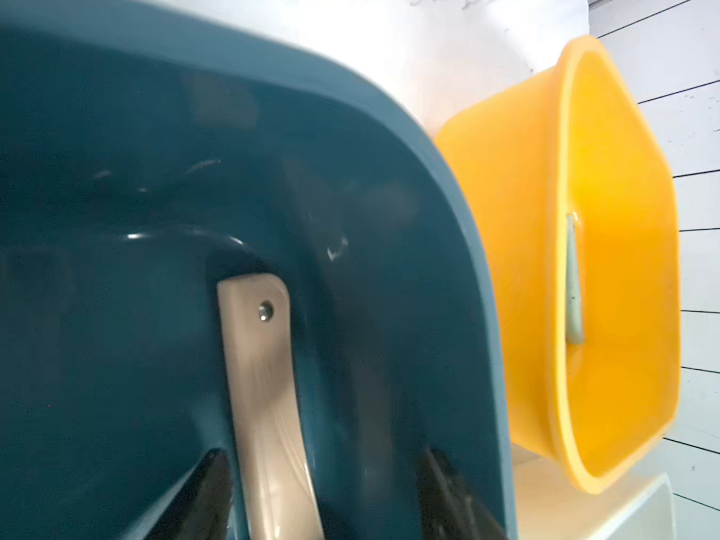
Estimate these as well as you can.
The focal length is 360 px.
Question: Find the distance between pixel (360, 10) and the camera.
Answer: That's 14.8 cm.

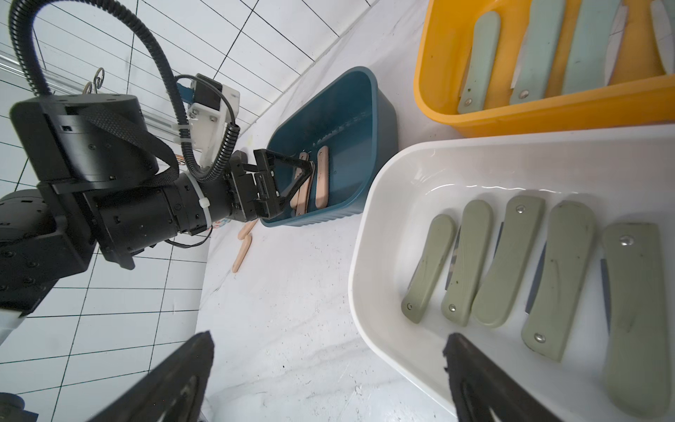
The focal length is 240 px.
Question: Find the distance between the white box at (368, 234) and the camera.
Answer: That's 22.6 cm.

